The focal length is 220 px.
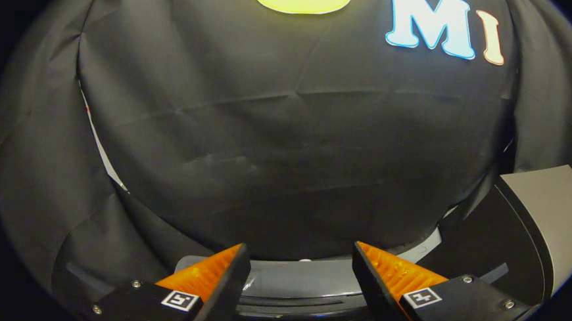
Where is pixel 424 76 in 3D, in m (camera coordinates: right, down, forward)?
(0.443, -0.319, 0.544)

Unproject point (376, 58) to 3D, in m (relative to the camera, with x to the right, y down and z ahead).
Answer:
(0.262, -0.353, 0.532)

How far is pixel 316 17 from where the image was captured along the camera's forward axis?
0.47 metres

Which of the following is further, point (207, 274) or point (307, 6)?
point (307, 6)

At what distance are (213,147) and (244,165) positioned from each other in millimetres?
118

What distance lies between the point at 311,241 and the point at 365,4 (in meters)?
1.08

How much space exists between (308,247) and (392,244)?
498 millimetres

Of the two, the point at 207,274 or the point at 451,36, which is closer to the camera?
the point at 207,274

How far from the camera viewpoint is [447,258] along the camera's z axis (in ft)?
0.76

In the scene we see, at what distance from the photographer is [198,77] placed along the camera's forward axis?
49.9 centimetres

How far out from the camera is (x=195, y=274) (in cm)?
10.2

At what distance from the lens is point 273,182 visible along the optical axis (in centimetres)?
72.1

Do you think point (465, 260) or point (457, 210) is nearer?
point (465, 260)

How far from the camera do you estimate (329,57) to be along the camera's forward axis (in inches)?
21.01

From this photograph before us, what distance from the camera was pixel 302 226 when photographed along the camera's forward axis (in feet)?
2.81

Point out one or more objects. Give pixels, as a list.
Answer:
- washing machine lid [542,231]

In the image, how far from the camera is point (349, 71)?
556 mm

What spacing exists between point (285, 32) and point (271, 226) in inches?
30.73
